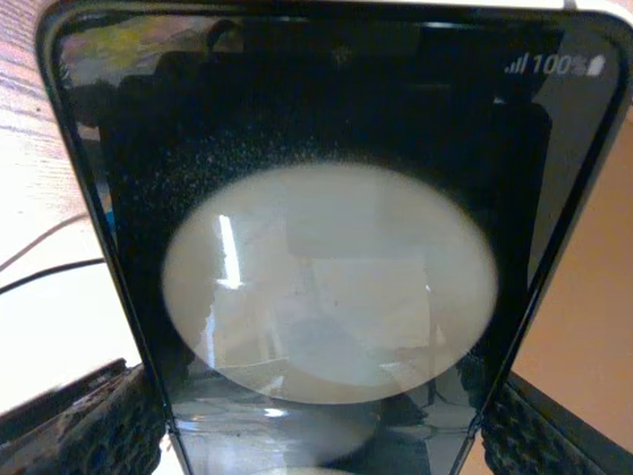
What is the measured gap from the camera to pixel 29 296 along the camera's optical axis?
29.2 cm

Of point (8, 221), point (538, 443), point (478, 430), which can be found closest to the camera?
point (538, 443)

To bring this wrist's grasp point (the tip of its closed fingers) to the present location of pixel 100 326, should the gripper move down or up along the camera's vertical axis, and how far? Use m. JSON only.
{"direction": "down", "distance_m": 0.053}

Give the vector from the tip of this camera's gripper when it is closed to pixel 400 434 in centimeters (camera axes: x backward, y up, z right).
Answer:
(-0.1, -1.1, 1.7)

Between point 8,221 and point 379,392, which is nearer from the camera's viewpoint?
point 379,392

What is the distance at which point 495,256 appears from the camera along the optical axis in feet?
0.22

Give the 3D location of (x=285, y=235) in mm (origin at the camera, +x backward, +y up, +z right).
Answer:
(-65, 0, -5)

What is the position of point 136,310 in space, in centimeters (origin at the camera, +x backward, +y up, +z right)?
(-7.5, -1.3, -3.1)

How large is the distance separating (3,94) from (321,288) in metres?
0.18

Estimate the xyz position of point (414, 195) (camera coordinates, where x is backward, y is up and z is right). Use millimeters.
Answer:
(-61, 6, 14)

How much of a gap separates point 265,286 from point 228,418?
40 millimetres

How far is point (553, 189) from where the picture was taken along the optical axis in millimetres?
59

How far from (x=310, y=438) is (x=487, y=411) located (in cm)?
4.0

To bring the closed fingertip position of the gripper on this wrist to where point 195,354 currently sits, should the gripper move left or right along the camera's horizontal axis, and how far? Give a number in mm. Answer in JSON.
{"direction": "left", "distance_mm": 25}

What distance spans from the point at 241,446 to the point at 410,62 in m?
0.09

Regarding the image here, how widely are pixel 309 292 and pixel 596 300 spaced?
2.586 feet

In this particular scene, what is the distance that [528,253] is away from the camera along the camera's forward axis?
65 mm

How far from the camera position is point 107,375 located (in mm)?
550

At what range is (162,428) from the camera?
0.305ft

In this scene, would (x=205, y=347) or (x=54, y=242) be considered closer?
(x=205, y=347)

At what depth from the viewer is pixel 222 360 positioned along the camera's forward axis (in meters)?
0.08

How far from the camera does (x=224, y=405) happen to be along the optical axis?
9.1 centimetres

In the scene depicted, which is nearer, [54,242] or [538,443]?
[538,443]

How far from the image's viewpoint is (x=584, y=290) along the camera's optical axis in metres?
0.70

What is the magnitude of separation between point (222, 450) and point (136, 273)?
5.5 centimetres

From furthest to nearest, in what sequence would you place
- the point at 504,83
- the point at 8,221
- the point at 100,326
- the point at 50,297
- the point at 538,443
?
the point at 100,326
the point at 50,297
the point at 8,221
the point at 538,443
the point at 504,83

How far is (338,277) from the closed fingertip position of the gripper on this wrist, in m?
0.04
